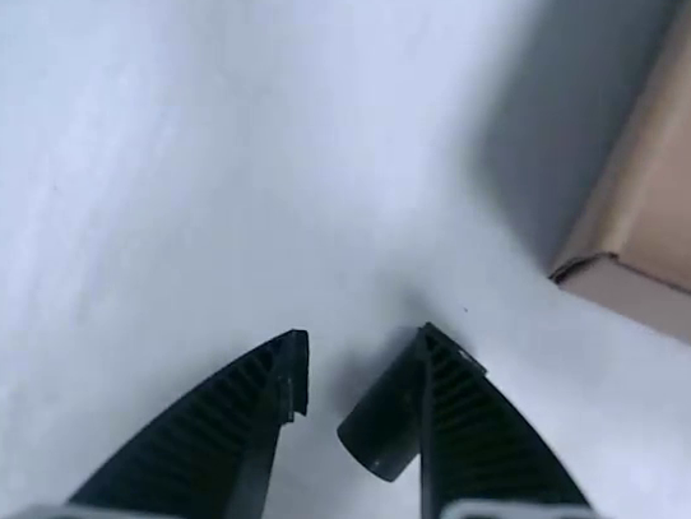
Does the cardboard box @ (664,179) fall at a range of less than 0.054 metres from the camera? (Y/N) Answer: N.
Give me the range from the camera to the spot at (253,142). Measure in meters. Round it. Reply in plain English. Answer: Judging by eye, the spot at (253,142) is 0.16 metres from the camera.
For this image, determine the depth of the spot at (645,226). Measure in meters. Round it. Reply in plain English. Answer: In this image, the depth of the spot at (645,226) is roughly 0.13 metres.
If I'm looking through this camera, how far away is the black sleeve @ (379,435), in meters? Round it. Reply in plain English. Answer: The black sleeve @ (379,435) appears at a camera distance of 0.13 metres.
how far away is the black sleeve @ (379,435) from the cardboard box @ (664,179)
Measure in meters. Round it. Reply in plain English. Answer: Taking depth into account, the cardboard box @ (664,179) and the black sleeve @ (379,435) are 0.09 metres apart.
Is the spot at (545,510) or the worktop @ (117,154) the nearer one? Reply in plain English. Answer: Of the spot at (545,510) and the worktop @ (117,154), the one in front from the camera's view is the spot at (545,510).
Quick one: depth of the spot at (111,84), in meters? Round it. Reply in plain English. Answer: The distance from the camera to the spot at (111,84) is 0.17 metres.
